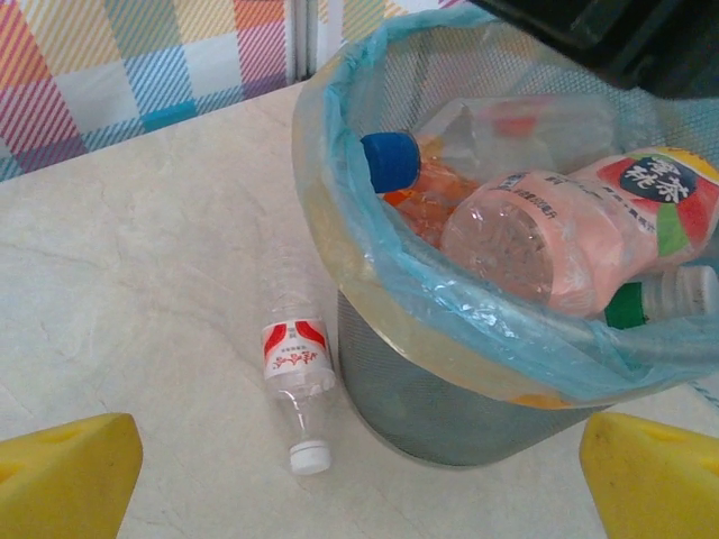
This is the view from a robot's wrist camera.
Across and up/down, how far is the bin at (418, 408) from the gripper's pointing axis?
Right by 0.040 metres, then down by 0.137 metres
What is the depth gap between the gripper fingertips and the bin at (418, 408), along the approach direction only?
0.153 metres
